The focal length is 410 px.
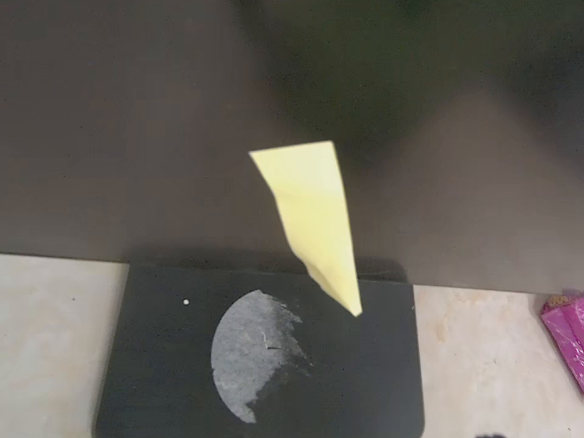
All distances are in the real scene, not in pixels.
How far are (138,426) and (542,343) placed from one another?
1.491ft

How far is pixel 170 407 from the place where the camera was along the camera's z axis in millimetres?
277

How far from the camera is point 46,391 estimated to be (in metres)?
0.264

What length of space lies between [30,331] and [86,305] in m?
0.030

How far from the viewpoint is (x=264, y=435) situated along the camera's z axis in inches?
11.57

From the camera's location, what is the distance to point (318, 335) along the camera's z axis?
13.11 inches

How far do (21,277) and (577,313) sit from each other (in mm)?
527

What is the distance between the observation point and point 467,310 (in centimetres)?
43.7

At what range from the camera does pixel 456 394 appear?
1.281 feet

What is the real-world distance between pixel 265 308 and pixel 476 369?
247mm

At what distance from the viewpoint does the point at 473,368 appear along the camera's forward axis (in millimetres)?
412

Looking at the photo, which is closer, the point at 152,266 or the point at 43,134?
the point at 43,134

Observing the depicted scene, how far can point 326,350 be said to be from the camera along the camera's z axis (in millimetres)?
332

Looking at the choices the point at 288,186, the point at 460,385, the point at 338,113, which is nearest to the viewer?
the point at 338,113

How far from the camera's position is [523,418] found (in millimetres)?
418

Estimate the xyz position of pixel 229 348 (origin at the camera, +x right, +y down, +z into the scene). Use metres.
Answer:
(-0.041, 0.085, 0.302)

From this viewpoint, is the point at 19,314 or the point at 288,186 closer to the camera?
the point at 288,186

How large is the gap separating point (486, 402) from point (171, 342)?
0.319m

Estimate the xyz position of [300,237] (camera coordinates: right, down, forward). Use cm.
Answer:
(0.4, 0.6, 13.0)

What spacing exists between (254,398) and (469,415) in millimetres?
230

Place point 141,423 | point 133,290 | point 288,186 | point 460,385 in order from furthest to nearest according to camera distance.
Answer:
point 460,385, point 133,290, point 141,423, point 288,186

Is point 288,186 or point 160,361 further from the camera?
point 160,361

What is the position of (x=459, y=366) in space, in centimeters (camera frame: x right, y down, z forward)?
(17.3, 14.2, 40.3)
